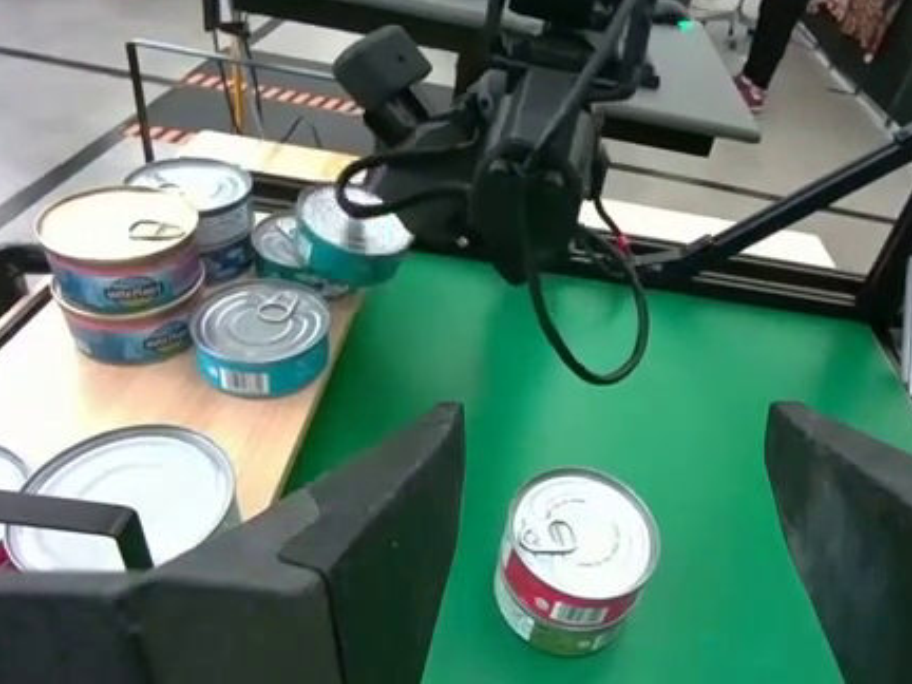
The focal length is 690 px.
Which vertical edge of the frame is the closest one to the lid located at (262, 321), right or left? left
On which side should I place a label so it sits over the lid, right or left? left
